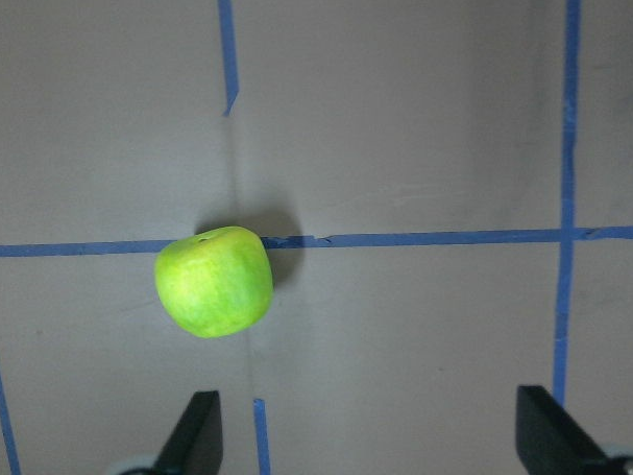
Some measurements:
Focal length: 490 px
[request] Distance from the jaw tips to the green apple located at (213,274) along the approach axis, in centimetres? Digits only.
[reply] 16.2
